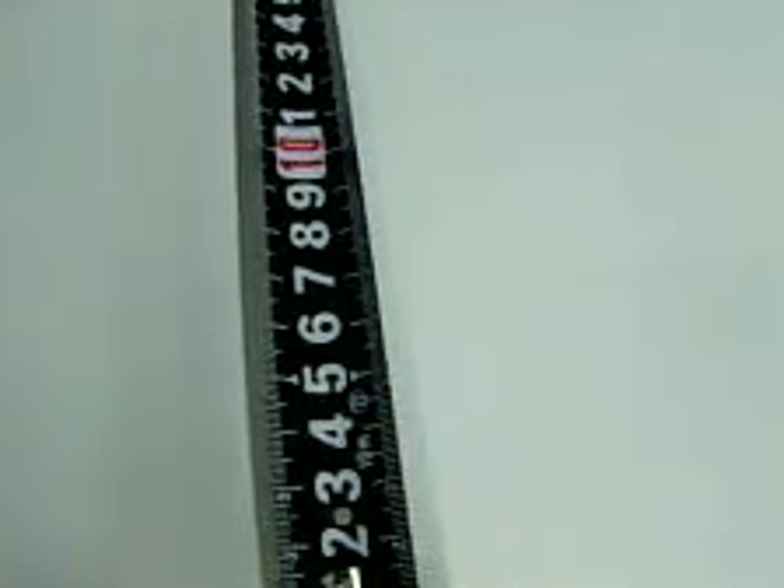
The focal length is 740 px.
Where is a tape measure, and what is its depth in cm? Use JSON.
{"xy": [344, 579], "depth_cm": 10.7}
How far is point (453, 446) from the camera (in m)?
0.143
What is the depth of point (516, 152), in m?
0.174
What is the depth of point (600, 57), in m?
0.188
